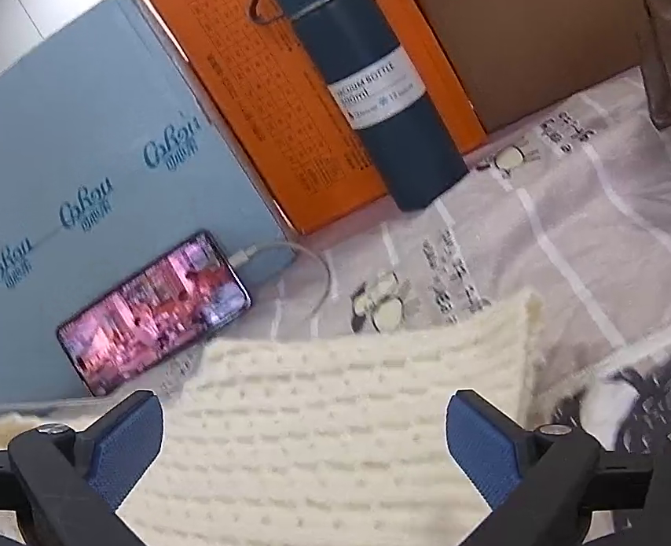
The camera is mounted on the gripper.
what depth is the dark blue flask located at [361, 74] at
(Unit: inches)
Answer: 16.3 inches.
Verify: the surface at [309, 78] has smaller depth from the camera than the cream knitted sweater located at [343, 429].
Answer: No.
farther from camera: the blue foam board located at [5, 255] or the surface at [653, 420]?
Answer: The blue foam board located at [5, 255].
